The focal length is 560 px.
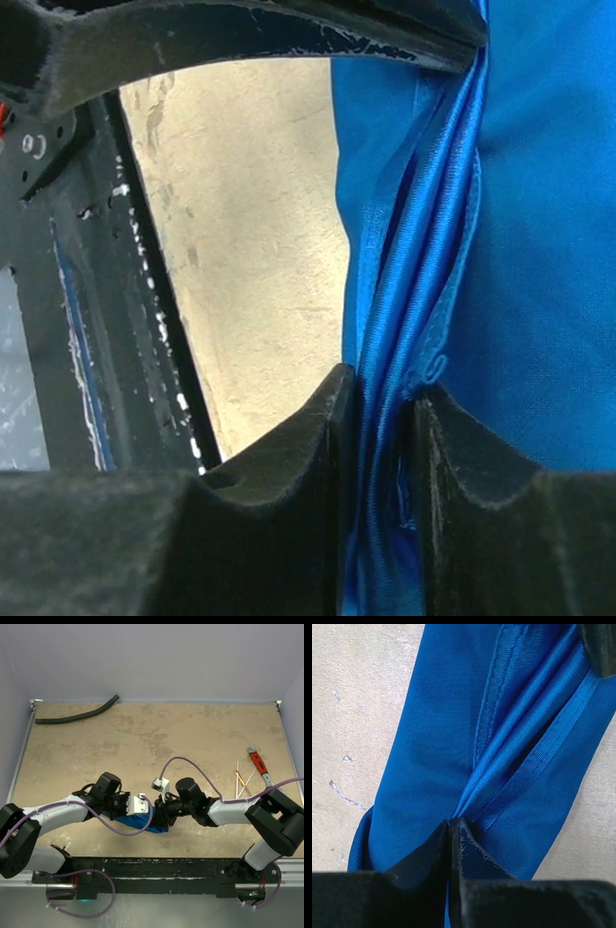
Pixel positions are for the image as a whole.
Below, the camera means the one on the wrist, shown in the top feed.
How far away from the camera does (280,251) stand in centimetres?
21.6

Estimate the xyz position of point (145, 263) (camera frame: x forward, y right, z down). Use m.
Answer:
(0.269, -0.073, -0.020)

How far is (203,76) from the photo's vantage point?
0.826 ft

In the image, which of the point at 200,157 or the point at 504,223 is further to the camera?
the point at 200,157

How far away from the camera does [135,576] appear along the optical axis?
3.2 centimetres

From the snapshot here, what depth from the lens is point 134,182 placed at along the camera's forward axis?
285 millimetres

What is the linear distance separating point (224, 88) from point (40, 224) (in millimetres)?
151

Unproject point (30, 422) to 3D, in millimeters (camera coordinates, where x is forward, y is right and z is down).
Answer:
(325, -150, 63)

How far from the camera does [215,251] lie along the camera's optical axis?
0.789ft

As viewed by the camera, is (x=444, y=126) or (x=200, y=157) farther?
(x=200, y=157)

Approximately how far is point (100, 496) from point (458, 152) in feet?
0.45

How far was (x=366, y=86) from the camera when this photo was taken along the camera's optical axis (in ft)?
0.59

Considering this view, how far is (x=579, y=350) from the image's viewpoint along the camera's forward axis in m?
0.14

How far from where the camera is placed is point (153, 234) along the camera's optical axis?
0.27m

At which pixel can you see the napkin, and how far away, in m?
(576,257), 0.135 m

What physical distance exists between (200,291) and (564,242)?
15.6 centimetres

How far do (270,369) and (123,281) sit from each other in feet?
0.33

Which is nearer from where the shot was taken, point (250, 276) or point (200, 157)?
point (250, 276)
